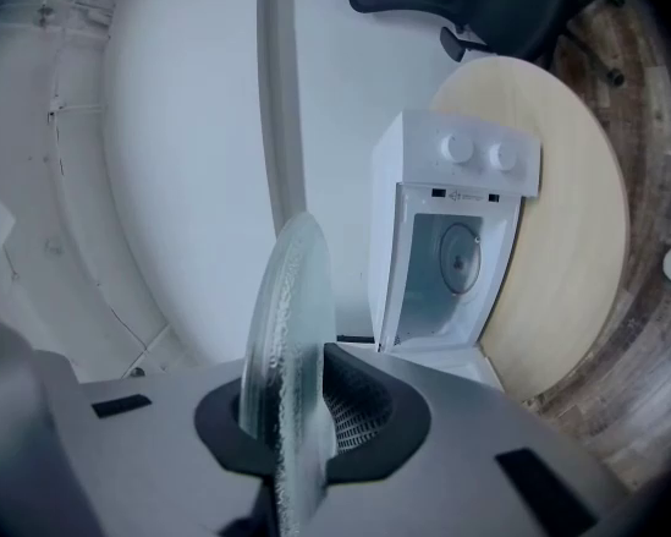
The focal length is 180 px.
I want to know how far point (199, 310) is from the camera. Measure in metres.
~1.423 m
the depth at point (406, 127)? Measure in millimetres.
~184 mm
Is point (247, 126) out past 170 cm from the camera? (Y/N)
N
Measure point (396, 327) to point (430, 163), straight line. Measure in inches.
~11.6 in
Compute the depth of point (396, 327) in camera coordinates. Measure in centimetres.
~35.8 cm
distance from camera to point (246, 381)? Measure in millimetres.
~64 mm
